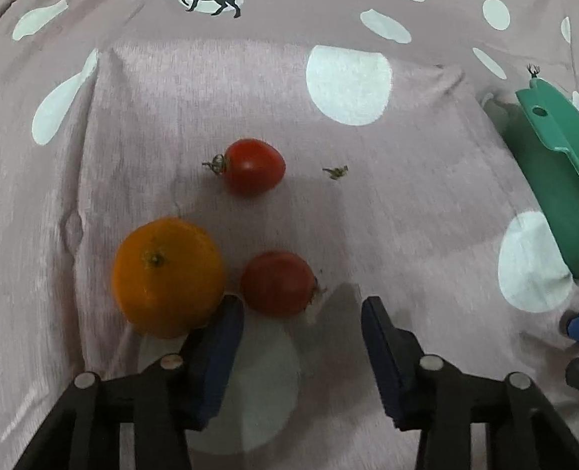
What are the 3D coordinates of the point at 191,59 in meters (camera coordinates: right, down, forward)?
(-0.059, -0.102, 0.151)

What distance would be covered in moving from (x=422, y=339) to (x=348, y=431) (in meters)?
0.059

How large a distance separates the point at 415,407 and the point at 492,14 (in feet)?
2.139

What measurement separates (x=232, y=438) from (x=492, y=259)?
172 mm

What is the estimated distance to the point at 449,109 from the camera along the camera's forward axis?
198 mm

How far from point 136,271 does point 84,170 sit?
6.2cm

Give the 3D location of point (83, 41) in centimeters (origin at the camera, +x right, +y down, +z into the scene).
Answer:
(-16.6, -14.9, 16.4)

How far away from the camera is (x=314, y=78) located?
0.580ft

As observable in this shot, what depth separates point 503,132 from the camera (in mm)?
206

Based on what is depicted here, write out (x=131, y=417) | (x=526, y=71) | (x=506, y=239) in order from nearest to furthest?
(x=131, y=417) → (x=506, y=239) → (x=526, y=71)

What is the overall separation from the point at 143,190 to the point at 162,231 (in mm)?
46

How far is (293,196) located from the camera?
0.157m

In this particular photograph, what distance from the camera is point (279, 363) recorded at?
12.0 centimetres

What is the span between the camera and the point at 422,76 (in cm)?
20.0

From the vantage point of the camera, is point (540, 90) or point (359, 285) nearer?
point (359, 285)

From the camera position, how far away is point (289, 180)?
160 millimetres

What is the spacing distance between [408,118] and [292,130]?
0.302ft

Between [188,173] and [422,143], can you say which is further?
[422,143]

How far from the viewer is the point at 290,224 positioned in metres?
0.150

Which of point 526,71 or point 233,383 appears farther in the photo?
point 526,71

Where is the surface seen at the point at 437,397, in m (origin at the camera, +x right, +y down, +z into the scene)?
(0.036, 0.041, 0.061)

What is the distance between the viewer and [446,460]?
1.70 inches

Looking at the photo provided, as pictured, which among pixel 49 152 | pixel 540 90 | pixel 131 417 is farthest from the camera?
pixel 540 90
